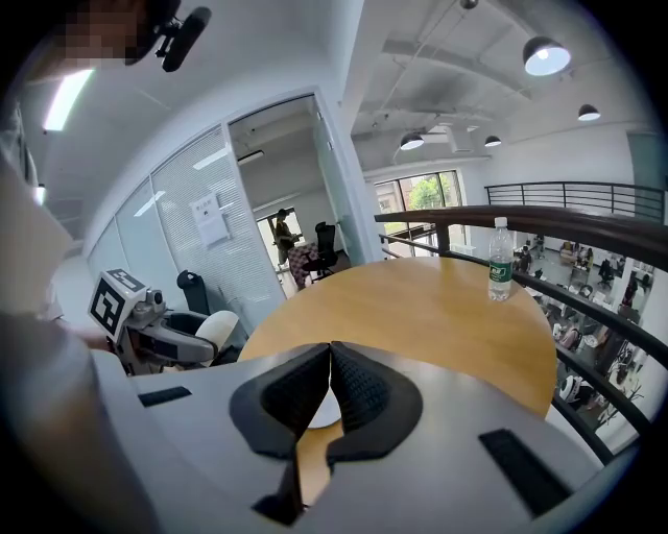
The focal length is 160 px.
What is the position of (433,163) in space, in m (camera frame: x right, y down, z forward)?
(3.224, -3.247, 4.060)

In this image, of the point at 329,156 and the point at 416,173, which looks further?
the point at 416,173

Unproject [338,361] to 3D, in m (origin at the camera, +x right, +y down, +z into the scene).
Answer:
(0.003, 0.063, 0.091)

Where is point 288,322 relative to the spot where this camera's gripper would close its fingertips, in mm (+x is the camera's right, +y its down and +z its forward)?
(-179, 191, 505)

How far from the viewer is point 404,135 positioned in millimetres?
3715

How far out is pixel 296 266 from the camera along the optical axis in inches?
122.38

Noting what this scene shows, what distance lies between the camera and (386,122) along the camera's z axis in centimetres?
323.9

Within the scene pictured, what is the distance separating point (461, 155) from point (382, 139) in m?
3.13

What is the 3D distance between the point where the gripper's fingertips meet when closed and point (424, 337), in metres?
0.35

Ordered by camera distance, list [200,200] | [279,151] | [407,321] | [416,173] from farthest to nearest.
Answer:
[416,173] → [279,151] → [200,200] → [407,321]

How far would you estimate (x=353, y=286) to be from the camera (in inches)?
29.74

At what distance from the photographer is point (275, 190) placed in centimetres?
376.1

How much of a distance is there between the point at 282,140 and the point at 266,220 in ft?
6.91

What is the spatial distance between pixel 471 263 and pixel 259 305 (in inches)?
70.06

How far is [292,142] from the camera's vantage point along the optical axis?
3212mm

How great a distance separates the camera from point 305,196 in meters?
3.95

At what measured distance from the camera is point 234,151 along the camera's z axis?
46.29 inches

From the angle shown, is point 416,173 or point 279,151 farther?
point 416,173

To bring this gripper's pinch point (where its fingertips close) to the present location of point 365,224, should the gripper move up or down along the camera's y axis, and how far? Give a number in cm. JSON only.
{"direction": "up", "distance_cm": 41.6}

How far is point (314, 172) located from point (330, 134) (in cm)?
286.5

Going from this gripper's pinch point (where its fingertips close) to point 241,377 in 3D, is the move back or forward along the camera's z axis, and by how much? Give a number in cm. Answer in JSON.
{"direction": "back", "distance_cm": 4.9}

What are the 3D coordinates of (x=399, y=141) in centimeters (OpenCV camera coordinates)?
(194.6, -364.1, 377.7)

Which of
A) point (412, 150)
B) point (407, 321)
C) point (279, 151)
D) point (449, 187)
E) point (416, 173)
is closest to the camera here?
point (407, 321)

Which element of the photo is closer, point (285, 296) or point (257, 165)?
point (285, 296)

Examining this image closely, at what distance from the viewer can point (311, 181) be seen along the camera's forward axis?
3830 mm

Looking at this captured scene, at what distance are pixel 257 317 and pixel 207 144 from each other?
6.333 ft

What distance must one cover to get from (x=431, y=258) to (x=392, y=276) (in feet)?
0.88
